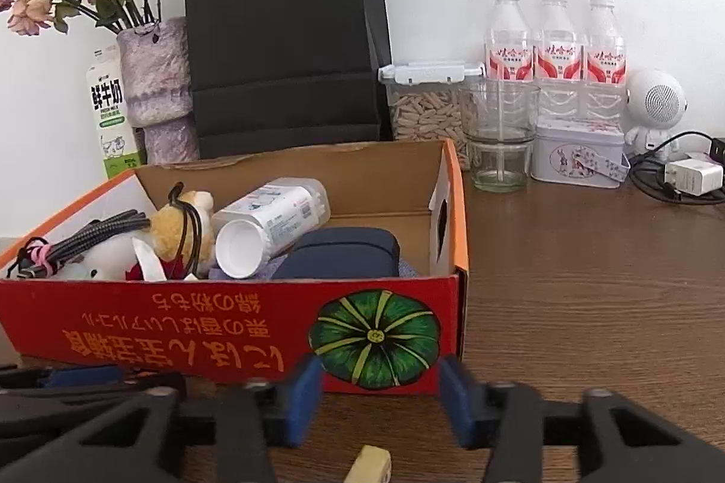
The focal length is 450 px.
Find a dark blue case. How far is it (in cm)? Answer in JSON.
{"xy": [337, 254], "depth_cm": 25.8}
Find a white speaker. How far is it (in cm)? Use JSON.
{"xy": [655, 106], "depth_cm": 45.5}
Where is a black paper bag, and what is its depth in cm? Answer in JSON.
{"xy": [284, 35], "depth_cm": 47.5}
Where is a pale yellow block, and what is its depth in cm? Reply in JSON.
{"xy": [370, 465], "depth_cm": 15.6}
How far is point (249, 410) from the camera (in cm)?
8.0
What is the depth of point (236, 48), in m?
0.495
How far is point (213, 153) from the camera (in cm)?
56.4
